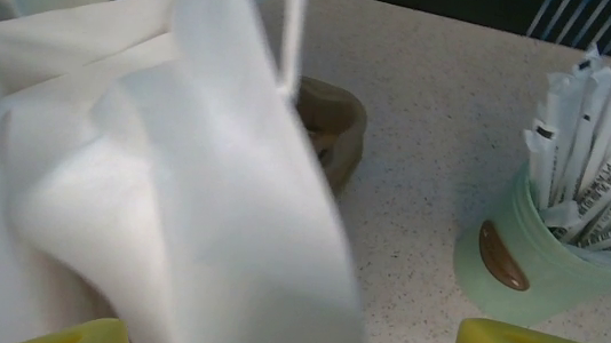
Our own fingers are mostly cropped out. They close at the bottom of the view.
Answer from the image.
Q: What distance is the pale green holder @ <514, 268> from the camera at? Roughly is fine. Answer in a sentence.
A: From the viewpoint of this photo, the pale green holder @ <514, 268> is 33cm away.
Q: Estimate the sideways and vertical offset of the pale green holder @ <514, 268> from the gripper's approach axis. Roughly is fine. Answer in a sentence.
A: To line the gripper up with the pale green holder @ <514, 268> in its own frame, it should move 17cm right and 14cm down.
